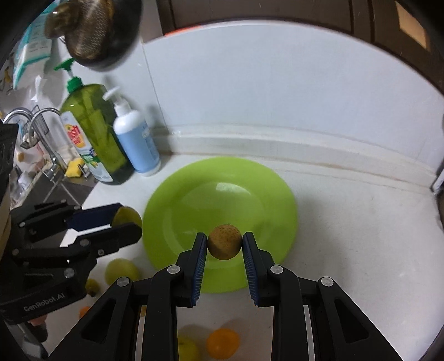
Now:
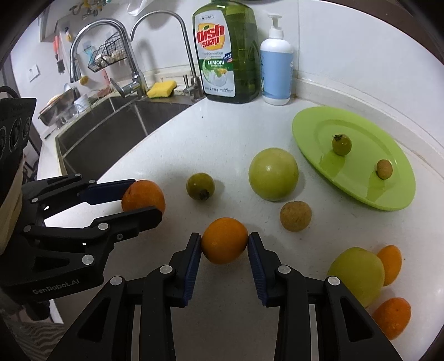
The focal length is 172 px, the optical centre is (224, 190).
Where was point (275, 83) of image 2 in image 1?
[138, 158]
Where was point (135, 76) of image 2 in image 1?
[53, 159]
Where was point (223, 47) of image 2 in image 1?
[85, 144]
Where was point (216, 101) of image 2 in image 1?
[106, 184]
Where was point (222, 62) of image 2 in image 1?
[91, 157]
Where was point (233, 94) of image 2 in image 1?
[111, 179]
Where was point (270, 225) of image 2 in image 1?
hidden
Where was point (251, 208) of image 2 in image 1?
hidden
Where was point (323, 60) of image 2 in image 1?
[184, 108]
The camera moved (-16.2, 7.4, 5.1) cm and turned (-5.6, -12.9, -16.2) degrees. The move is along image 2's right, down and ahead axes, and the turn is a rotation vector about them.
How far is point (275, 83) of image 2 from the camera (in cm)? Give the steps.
Same point in image 1: (138, 158)
Lens distortion: too large to triangulate
Depth ~ 25.6 cm
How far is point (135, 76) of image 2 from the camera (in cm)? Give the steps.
Same point in image 1: (53, 159)
Lens distortion: too large to triangulate
Depth ~ 42.7 cm
